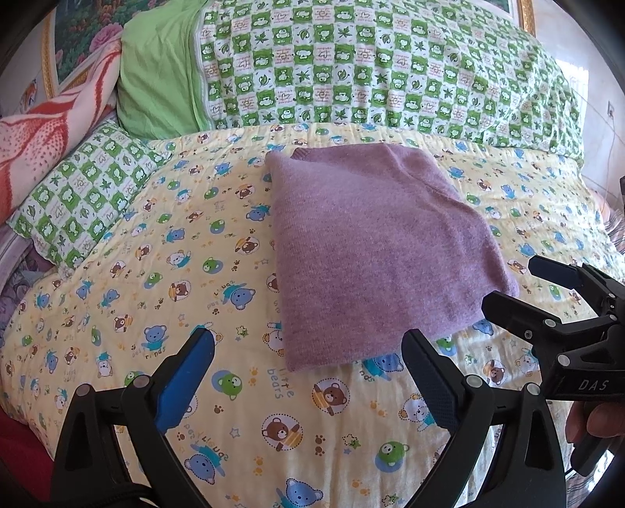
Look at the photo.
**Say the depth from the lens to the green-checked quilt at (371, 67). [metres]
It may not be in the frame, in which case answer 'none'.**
0.354 m

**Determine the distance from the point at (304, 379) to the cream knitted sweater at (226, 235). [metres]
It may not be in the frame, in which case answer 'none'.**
none

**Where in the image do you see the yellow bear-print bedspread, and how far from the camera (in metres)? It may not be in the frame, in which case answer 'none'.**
(156, 274), 0.269 m

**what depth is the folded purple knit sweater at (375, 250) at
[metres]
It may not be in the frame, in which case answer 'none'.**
0.193 m

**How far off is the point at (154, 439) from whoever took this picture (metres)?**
0.041 m

